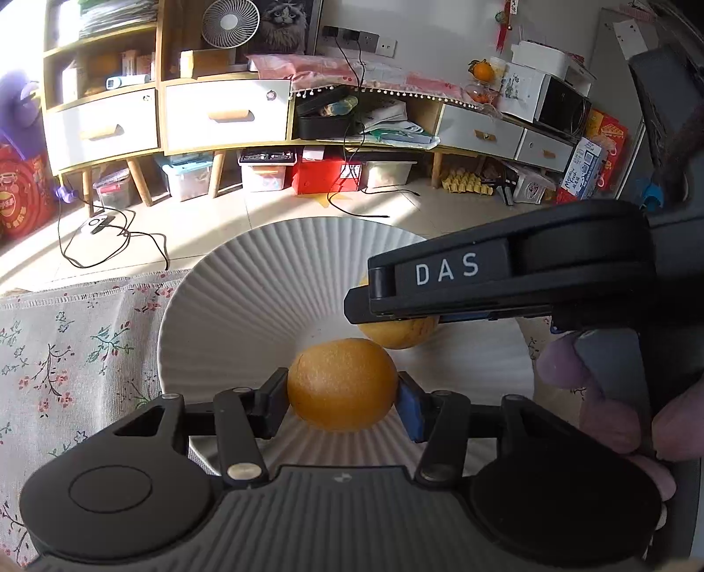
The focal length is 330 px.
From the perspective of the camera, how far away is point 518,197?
4.427ft

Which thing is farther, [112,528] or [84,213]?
[84,213]

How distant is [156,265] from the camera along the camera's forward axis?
71.1 cm

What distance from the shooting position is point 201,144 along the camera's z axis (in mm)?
814

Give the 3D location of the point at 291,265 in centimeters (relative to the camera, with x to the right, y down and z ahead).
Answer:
(-3.4, -2.4, 22.2)

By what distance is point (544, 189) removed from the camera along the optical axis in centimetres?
137.1

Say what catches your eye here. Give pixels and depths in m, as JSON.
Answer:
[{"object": "white ribbed plate", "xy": [247, 282], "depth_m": 0.201}]

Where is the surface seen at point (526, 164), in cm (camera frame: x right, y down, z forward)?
(87.7, -64.7, 127.5)

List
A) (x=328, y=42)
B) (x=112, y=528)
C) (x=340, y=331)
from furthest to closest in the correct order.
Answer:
(x=328, y=42), (x=340, y=331), (x=112, y=528)

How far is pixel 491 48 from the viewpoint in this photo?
41.09 inches

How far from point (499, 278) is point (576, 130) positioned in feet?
5.997

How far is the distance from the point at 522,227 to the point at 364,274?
174 mm

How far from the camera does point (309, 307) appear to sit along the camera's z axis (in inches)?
8.50

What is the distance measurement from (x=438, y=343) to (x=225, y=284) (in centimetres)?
13.8

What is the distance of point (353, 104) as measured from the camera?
2.817 feet

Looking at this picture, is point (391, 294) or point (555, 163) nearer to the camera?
point (391, 294)

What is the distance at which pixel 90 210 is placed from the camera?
807 millimetres

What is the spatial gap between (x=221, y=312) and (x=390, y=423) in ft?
0.366
